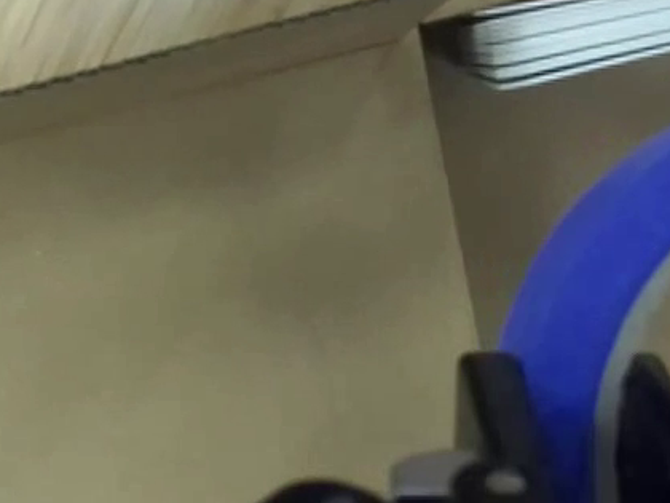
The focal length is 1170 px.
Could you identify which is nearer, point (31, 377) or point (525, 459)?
point (525, 459)

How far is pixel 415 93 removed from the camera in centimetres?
27.9

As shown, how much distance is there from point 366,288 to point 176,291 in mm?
47

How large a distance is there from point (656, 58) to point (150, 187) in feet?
0.549

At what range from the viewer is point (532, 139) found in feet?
1.159

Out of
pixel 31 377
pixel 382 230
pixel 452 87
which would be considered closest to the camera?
pixel 31 377

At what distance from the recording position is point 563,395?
6.30 inches

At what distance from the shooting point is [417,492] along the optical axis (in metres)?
0.134

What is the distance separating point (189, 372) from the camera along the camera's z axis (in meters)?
0.268

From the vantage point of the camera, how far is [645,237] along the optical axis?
0.162 meters

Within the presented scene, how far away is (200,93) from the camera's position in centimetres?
25.8

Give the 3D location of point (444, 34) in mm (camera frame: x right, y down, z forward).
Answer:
(26, -52, 284)

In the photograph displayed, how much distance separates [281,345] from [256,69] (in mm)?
65

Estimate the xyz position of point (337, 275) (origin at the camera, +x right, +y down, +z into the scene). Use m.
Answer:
(0.001, 0.006, 0.280)

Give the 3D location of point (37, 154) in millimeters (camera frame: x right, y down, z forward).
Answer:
(-63, -20, 250)

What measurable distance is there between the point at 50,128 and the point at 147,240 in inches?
1.36

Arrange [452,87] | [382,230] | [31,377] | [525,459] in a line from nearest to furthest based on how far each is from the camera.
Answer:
[525,459], [31,377], [382,230], [452,87]

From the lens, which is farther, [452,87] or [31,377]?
[452,87]

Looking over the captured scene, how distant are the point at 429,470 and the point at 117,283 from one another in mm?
136

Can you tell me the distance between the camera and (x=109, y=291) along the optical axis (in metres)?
0.259

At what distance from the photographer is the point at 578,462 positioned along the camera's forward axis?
0.522 feet
